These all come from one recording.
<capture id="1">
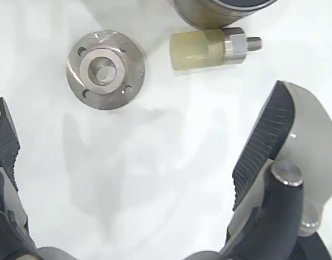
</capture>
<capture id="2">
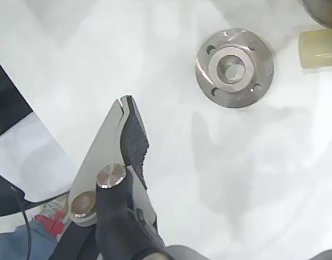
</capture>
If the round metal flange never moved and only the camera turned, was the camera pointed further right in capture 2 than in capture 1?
no
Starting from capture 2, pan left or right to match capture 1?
right
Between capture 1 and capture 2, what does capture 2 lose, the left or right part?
right
